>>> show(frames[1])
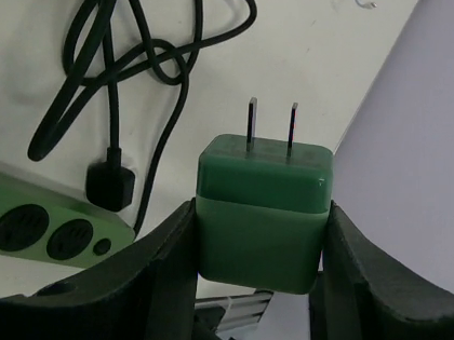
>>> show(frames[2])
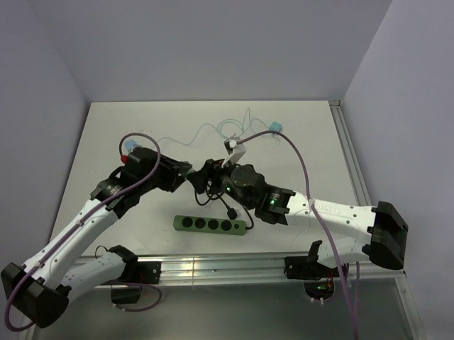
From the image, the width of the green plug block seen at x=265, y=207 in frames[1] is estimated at 3.9 cm.
